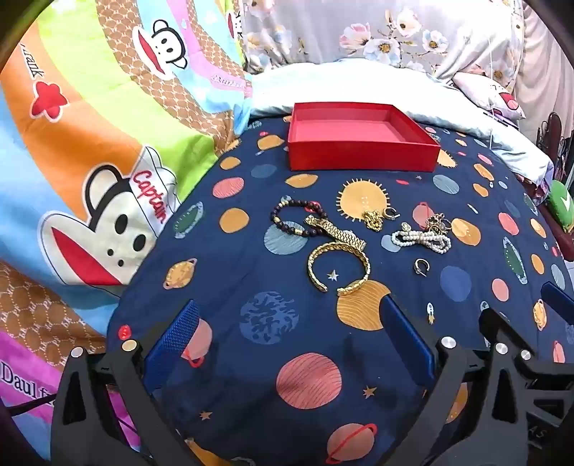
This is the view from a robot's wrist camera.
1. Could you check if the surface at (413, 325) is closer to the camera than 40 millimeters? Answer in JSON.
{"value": false}
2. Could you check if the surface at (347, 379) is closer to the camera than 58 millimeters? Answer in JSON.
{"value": false}
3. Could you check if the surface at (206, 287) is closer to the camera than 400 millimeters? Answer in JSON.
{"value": true}
